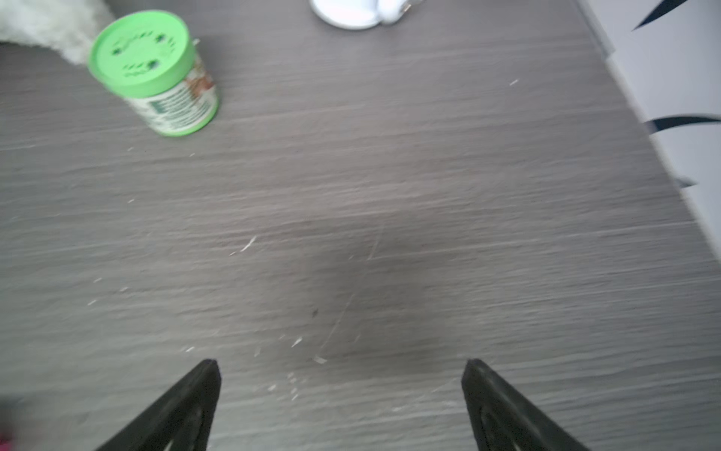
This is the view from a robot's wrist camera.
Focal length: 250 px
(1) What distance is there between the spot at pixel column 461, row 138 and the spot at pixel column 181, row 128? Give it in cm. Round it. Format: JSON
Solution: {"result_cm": 24}
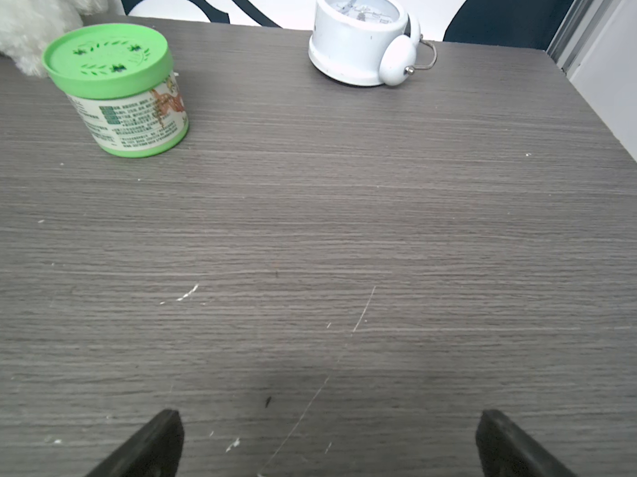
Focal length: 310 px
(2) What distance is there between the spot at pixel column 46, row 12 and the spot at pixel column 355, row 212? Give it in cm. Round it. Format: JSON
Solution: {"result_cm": 29}
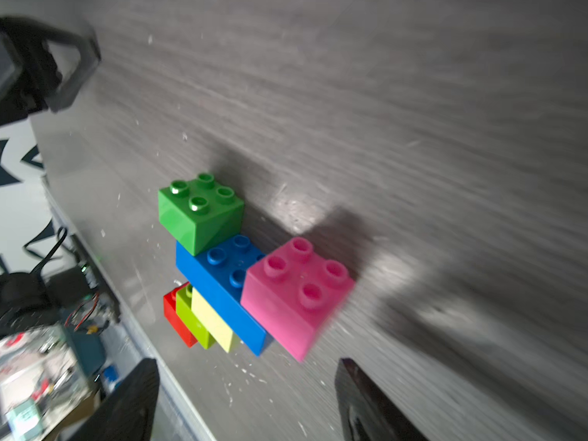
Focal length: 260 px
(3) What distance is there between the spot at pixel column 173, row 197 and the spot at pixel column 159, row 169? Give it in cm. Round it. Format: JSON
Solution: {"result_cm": 7}
